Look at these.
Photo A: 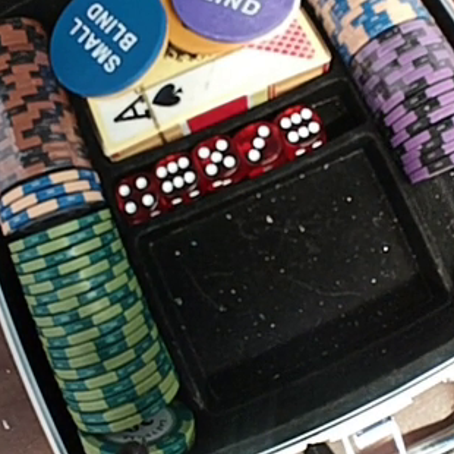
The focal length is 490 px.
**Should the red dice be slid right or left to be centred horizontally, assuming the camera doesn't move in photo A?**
left

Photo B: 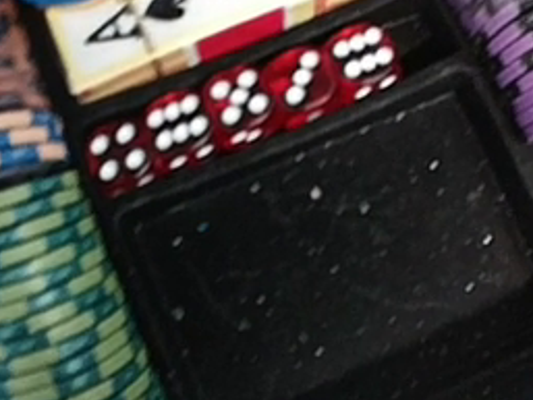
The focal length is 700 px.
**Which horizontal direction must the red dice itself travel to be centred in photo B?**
right

